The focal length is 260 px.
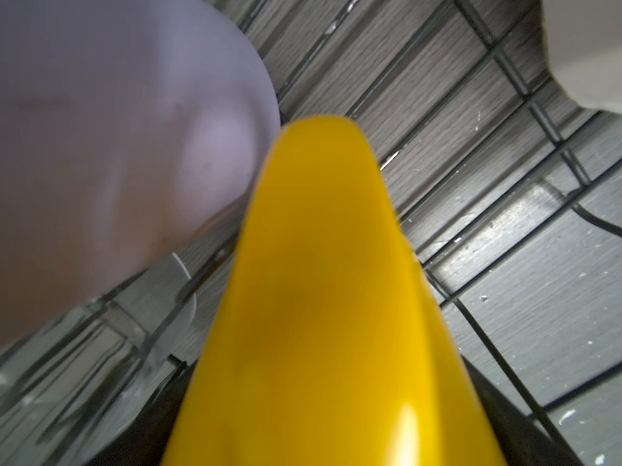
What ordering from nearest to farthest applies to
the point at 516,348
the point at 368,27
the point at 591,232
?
the point at 368,27 < the point at 591,232 < the point at 516,348

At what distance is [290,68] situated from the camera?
123 mm

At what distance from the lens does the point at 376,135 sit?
0.427 feet

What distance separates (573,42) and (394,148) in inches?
2.82

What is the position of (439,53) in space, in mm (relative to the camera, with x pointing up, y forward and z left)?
(79, 115, -60)

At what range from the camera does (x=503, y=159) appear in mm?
128

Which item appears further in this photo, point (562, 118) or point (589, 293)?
point (589, 293)

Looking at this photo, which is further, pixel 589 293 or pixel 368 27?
pixel 589 293

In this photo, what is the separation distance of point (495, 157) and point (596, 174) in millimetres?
57

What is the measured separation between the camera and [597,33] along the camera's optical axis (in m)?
0.073

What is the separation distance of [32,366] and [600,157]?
0.247 meters

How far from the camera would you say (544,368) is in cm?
17.5

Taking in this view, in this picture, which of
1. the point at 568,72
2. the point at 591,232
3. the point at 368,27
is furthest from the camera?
the point at 591,232

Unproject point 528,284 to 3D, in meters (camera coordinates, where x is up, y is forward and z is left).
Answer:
(-0.030, 0.154, -0.136)

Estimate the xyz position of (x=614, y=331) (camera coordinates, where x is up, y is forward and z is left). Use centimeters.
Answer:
(-6.1, 16.1, -20.0)

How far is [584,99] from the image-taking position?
92mm

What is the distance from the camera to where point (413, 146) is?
0.428ft

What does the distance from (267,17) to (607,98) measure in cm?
13.9

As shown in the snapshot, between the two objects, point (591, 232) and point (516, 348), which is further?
point (516, 348)

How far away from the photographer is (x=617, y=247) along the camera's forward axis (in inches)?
5.56

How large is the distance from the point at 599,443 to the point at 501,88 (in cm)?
27.2

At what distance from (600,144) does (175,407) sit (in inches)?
8.25

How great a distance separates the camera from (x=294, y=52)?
0.121 metres
